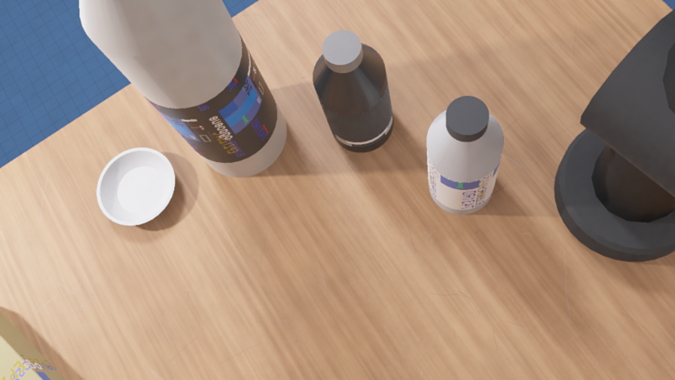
Could you estimate how far the bottle at (463, 155) is from the camera in meters? -> 0.483 meters
So how far away from us is the bowl at (135, 186) in this picture in meters? -> 0.646 meters
Which is at less depth: the surface at (166, 158) or the surface at (482, 360)? -> the surface at (482, 360)
Say the depth of the surface at (215, 195). In meters, please. -> 0.635 meters
From this vantage point, how far off is the surface at (670, 174) in meters? -> 0.407 meters
Let me know the depth of the surface at (450, 46). In meters, please. -> 0.648 meters
